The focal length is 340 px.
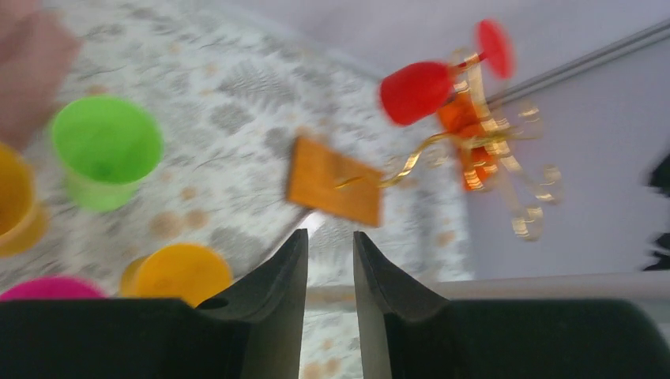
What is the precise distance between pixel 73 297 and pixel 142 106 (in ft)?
0.974

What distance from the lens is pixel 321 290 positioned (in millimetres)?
308

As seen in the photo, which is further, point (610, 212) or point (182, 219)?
point (610, 212)

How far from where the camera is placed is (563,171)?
2.606ft

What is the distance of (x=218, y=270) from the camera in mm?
328

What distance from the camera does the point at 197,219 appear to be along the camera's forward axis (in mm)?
484

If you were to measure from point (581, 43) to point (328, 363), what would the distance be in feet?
2.841

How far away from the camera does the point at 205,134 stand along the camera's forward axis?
515mm

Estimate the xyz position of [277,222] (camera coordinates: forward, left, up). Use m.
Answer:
(0.563, 0.098, -0.048)

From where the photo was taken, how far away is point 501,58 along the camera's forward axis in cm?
39.9

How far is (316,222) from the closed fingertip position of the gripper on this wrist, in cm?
46.1

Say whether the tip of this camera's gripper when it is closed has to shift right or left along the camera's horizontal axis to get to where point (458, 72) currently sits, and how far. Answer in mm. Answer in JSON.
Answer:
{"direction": "right", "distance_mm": 160}

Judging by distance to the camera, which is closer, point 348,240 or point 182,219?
point 182,219

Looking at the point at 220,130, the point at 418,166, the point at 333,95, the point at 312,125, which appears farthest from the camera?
the point at 418,166

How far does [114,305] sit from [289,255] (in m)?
0.078

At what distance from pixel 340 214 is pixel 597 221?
1.878 feet

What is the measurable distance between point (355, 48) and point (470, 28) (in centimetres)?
23.8

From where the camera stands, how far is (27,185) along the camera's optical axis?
0.902ft

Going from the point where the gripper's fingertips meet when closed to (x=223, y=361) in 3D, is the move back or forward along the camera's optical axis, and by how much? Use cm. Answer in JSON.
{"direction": "back", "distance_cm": 10.1}

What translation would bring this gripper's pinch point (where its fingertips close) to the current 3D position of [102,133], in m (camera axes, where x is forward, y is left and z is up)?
(0.179, 0.227, 0.077)

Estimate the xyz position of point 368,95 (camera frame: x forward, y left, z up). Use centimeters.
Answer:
(76.5, -7.1, 21.9)

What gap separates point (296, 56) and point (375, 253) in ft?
2.037

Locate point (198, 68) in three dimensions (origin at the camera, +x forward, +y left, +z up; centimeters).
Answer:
(52.9, 21.7, 19.6)

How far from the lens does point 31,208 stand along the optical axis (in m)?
0.275

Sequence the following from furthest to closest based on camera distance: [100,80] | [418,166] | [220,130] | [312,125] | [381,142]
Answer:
[418,166] > [381,142] > [312,125] > [220,130] > [100,80]

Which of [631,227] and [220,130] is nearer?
[220,130]

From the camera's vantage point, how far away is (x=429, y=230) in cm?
80.6
